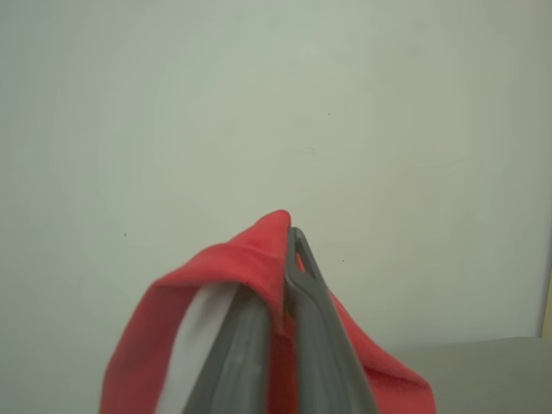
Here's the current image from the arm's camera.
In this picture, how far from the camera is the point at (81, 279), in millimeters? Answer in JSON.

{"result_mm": 634}

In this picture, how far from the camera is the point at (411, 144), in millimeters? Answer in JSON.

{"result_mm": 780}

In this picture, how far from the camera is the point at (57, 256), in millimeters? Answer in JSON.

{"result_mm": 624}

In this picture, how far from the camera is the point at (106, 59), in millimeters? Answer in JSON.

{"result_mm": 632}

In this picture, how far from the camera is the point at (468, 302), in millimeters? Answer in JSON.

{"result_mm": 828}

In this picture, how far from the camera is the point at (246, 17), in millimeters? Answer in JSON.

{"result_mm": 679}

